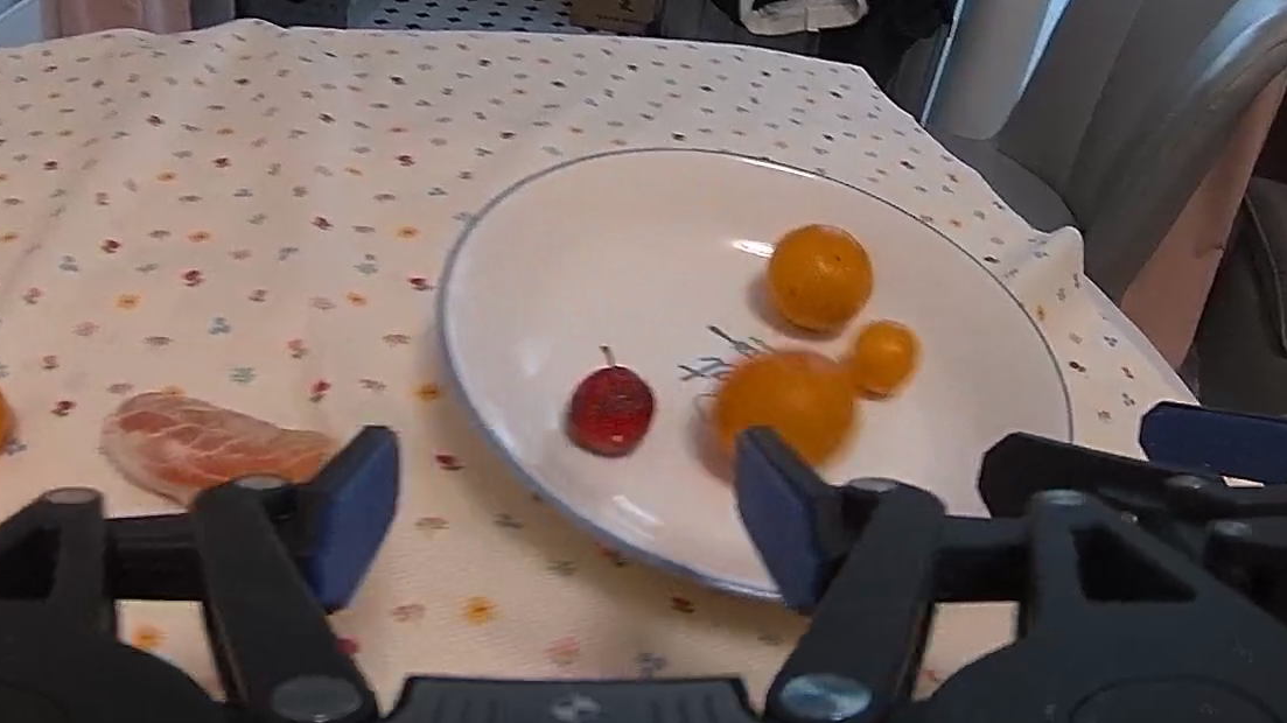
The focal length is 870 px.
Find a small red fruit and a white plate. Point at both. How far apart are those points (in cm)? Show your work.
Small red fruit: pixel (609, 414), depth ≈ 24.6 cm
White plate: pixel (641, 251), depth ≈ 31.9 cm
Offset in the image plane ≈ 4.8 cm
Depth offset = 31.9 - 24.6 = 7.3 cm
Distance = √(offset in the image plane² + depth offset²) = √(4.8² + 7.3²) = 8.7 cm
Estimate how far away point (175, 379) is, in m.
0.256
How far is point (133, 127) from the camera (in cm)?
35.9
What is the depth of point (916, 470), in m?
0.259
